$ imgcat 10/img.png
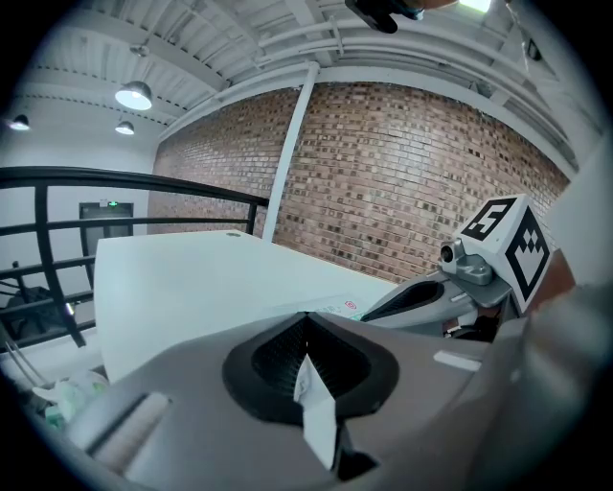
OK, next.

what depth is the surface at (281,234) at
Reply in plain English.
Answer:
The camera is separated from the surface at (281,234) by 139 centimetres.
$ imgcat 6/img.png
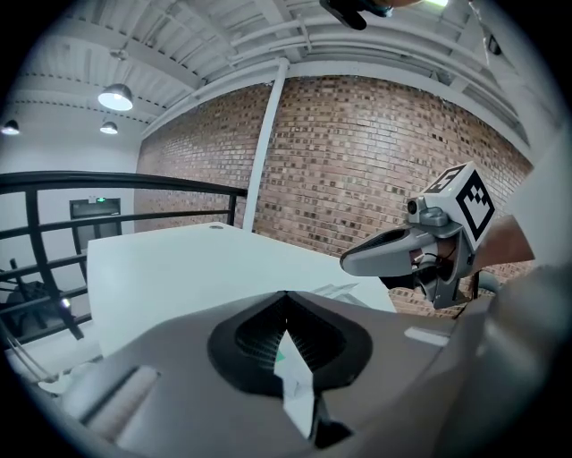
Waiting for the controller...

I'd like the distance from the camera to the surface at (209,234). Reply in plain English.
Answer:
The depth of the surface at (209,234) is 50 centimetres.
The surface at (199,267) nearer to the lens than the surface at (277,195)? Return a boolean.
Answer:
true
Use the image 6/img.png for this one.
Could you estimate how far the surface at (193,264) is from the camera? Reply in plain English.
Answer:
In camera coordinates, the surface at (193,264) has a depth of 29 centimetres.
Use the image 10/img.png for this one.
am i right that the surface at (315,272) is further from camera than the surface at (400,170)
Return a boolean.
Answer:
false
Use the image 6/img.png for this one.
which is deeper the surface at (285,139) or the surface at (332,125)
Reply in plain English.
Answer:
Seen from the camera, of the surface at (285,139) and the surface at (332,125) the further one is the surface at (285,139).
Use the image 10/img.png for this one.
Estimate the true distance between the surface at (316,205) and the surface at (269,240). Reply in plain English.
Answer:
Taking depth into account, the surface at (316,205) and the surface at (269,240) are 51 centimetres apart.
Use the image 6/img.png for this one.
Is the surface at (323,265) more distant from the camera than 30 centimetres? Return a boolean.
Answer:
true
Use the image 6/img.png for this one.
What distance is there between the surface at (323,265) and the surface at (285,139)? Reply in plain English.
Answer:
Straight-line distance, the surface at (323,265) to the surface at (285,139): 124 centimetres.
